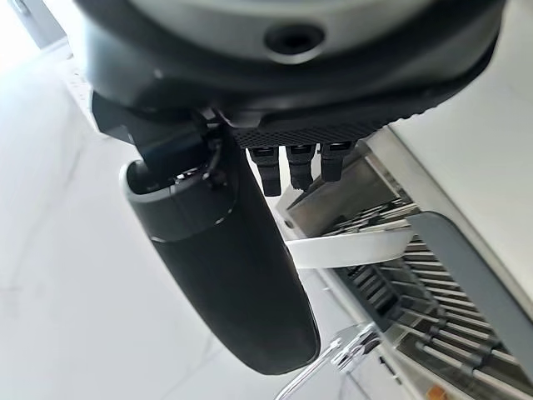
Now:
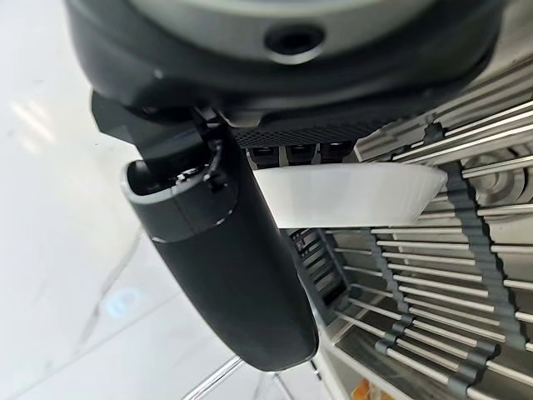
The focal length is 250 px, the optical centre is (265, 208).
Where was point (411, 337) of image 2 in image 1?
[443, 336]
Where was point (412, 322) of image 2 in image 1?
[446, 324]
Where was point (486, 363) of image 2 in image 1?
[492, 351]
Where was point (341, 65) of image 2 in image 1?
on the gripper
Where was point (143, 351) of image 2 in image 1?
hidden
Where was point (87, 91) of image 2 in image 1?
hidden
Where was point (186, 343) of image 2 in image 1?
hidden
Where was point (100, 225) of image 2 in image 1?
hidden
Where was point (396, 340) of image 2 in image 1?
[432, 339]
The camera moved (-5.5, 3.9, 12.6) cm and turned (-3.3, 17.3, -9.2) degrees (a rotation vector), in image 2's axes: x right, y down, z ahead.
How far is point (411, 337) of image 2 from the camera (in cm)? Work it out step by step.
Same point in image 1: (443, 336)
Lens distortion: small
Without the rotation = (443, 336) rotated by (3.3, -17.3, 9.2) degrees = (327, 320)
Shift in x = 327 - 411 = -84 px
Pixels from centre = 327 - 265 = 62 px
Depth = (focal length * move right - pixels from centre * move ahead) / shift = (250 * (-5.5) - 62 * 12.6) / (-84) = (-1375 - 781.2) / (-84) = -2156.2 / (-84) = 25.7 cm
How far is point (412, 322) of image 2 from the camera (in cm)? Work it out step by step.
Same point in image 1: (446, 324)
Lens distortion: small
Without the rotation = (446, 324) rotated by (3.3, -17.3, 9.2) degrees = (331, 310)
Shift in x = 331 - 412 = -81 px
Pixels from centre = 331 - 265 = 66 px
Depth = (focal length * move right - pixels from centre * move ahead) / shift = (250 * (-5.5) - 66 * 12.6) / (-81) = (-1375 - 831.6) / (-81) = -2206.6 / (-81) = 27.2 cm
